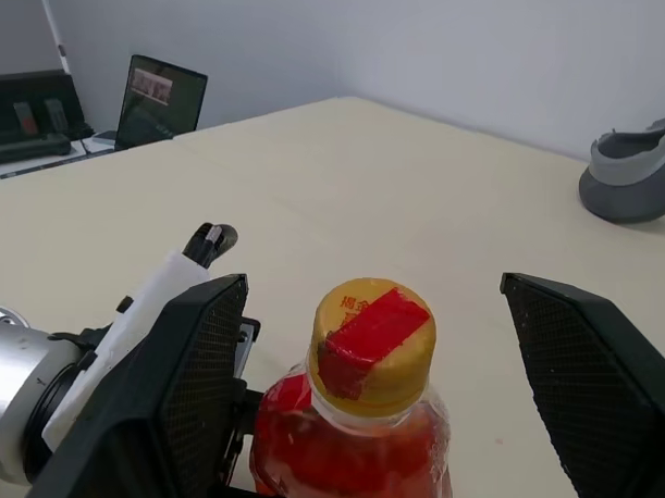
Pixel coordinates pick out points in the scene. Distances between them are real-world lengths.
How far does point column 239, row 296 sit from point column 586, row 313?
Approx. 0.067 m
Distance, point column 58, row 350 to point column 119, row 382?
Approx. 0.126 m
For this image, determine the depth of point column 119, row 382.
Approx. 0.060 m
Tell me how far into the scene point column 239, row 296 sits, measured from the camera.
Approx. 0.094 m
